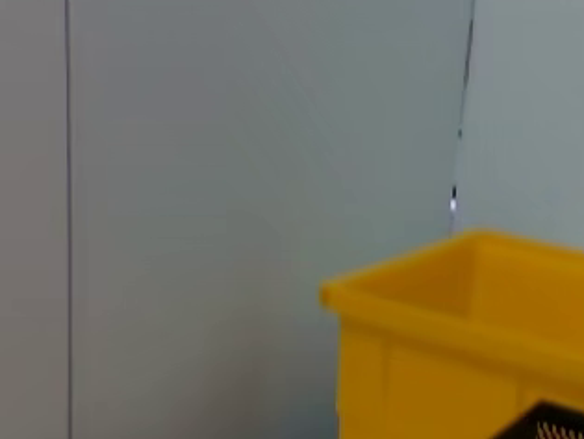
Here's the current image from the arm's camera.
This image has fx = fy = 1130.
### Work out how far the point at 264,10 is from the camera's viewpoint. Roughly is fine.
About 571 millimeters.

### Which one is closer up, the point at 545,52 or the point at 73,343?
It looks like the point at 73,343 is nearer.

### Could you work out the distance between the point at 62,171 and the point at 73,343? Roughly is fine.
It's about 77 millimeters.

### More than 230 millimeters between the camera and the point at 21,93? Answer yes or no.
Yes.

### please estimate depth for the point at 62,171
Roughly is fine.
I'd say 467 millimeters.

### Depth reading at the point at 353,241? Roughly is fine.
It's roughly 695 millimeters from the lens.

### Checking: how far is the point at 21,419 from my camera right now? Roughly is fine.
The point at 21,419 sits about 472 millimeters away.

